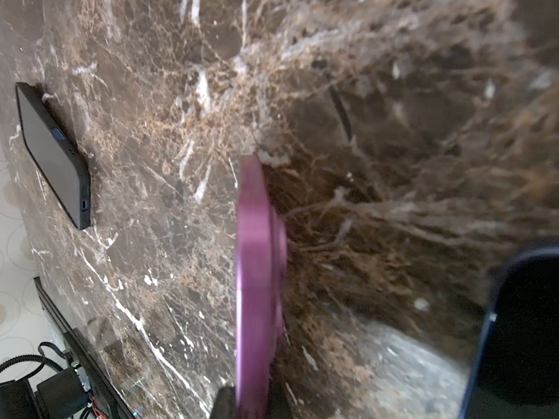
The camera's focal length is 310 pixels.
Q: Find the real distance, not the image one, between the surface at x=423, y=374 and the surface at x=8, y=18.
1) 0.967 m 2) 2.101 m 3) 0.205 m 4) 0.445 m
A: 4
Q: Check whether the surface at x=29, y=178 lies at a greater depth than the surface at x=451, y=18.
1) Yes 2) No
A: 1
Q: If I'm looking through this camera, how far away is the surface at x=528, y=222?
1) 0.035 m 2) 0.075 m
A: 2
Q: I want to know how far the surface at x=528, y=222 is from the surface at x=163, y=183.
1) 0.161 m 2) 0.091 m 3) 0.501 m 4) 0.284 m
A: 1
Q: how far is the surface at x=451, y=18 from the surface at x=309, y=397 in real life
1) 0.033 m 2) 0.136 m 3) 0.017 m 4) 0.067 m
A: 2
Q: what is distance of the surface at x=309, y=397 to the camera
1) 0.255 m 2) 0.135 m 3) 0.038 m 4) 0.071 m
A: 2
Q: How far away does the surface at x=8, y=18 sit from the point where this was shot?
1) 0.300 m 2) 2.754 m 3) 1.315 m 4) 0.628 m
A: 1
